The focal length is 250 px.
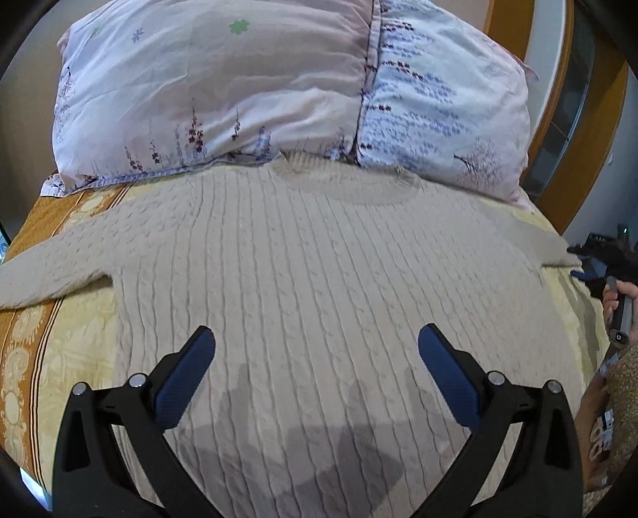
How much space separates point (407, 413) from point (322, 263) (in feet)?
0.47

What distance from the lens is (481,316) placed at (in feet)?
0.65

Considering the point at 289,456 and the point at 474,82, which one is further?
the point at 474,82

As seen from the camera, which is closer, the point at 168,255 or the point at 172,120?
the point at 168,255

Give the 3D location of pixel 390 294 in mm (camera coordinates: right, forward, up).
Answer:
(62, 203, -29)

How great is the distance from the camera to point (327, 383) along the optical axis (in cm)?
14.6

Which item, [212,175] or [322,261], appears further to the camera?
[212,175]

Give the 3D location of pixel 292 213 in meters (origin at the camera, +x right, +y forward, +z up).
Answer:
(-0.027, 0.257, 0.050)

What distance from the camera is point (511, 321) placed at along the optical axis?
7.69 inches

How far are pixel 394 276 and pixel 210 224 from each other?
0.18 metres

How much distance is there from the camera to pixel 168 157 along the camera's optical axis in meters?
0.27

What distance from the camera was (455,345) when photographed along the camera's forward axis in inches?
6.81

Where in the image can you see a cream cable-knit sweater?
(319, 259)

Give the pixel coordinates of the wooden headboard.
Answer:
(591, 133)

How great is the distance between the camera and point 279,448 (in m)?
0.11

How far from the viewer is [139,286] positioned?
0.509 feet

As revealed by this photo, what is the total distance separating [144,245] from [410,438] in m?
0.27

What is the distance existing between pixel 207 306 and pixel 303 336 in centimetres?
7.5

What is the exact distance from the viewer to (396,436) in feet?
0.40
